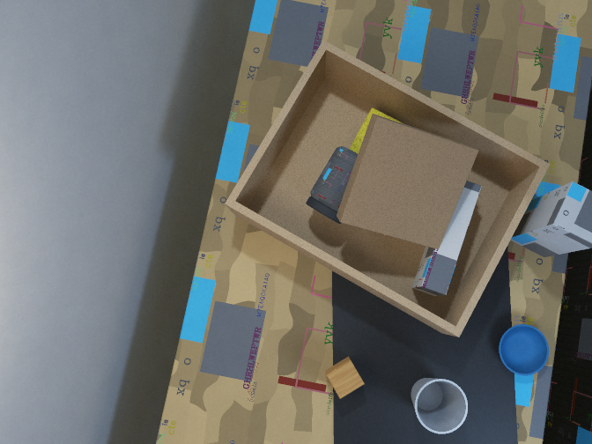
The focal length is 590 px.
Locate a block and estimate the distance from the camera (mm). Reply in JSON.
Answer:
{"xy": [344, 377], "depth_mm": 901}

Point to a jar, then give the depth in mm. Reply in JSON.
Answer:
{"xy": [332, 183], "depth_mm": 904}

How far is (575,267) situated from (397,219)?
3.362 ft

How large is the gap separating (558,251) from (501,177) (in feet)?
0.54

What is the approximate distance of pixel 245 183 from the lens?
0.89 meters

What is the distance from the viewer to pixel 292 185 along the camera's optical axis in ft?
3.30

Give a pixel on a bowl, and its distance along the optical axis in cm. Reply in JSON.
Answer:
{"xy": [523, 350], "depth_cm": 95.5}

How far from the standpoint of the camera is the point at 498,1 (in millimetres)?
1045

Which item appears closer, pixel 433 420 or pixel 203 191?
pixel 433 420

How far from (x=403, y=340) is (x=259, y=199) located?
0.34 metres

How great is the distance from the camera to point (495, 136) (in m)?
0.89

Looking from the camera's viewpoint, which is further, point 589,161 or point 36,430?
point 589,161

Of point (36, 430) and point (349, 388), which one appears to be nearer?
point (36, 430)

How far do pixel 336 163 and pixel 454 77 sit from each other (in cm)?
30.0

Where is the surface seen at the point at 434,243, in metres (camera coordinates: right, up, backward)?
(0.212, -0.033, -0.886)

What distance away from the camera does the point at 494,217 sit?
98.7cm

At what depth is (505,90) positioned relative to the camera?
1022 millimetres

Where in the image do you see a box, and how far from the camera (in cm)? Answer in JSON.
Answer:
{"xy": [564, 221], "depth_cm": 79.6}

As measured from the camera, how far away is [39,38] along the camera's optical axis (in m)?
0.57

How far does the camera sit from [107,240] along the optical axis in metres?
0.84

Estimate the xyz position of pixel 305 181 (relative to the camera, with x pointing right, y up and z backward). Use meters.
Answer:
(0.016, 0.070, -1.007)
